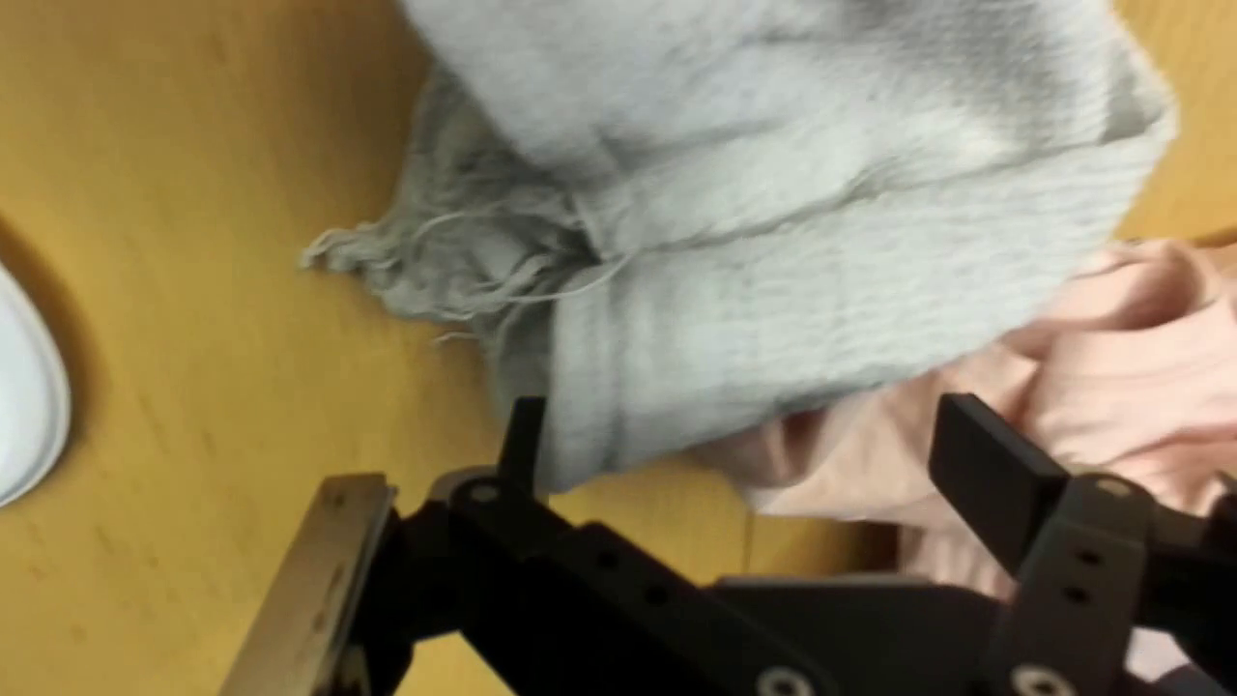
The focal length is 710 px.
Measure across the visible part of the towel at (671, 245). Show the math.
Physical span ≈ 21.7 cm
Endpoints: (312, 245), (1095, 245)
Apparent span = 1095 - 312 = 783 px
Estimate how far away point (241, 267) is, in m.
0.225
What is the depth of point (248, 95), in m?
0.198
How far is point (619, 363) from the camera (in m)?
0.167
